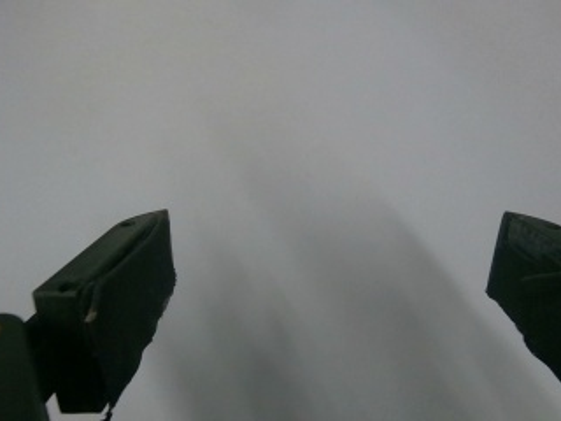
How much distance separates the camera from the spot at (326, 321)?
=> 15.9 centimeters
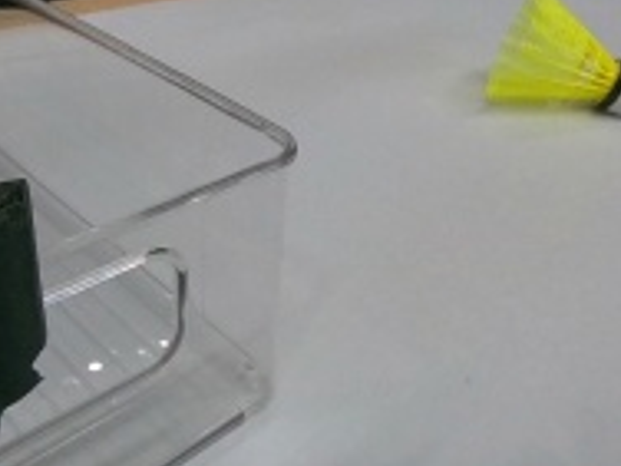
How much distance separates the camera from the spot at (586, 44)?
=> 36.5 centimeters
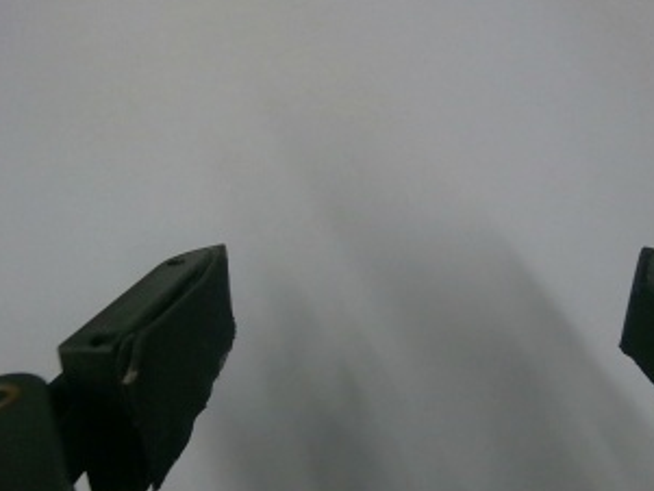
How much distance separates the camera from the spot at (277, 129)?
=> 19.3 centimeters
